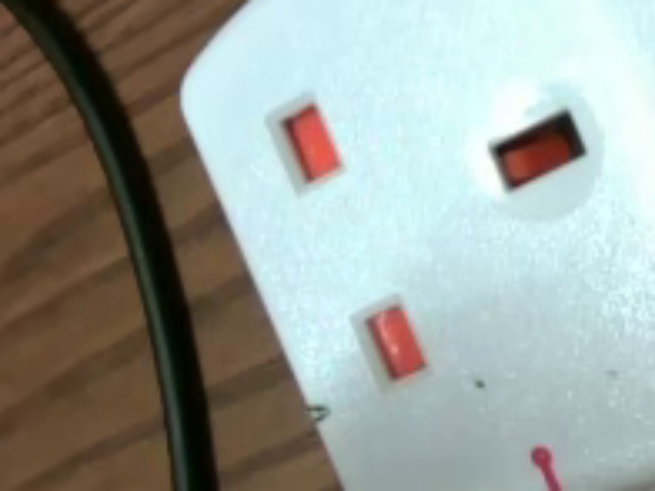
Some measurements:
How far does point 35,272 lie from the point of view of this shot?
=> 169 millimetres
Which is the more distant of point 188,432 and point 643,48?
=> point 188,432
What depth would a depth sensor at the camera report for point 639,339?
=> 99 millimetres
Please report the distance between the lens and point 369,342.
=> 113 millimetres
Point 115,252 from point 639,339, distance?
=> 86 millimetres
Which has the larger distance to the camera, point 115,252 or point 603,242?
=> point 115,252
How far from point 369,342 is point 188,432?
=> 51 millimetres
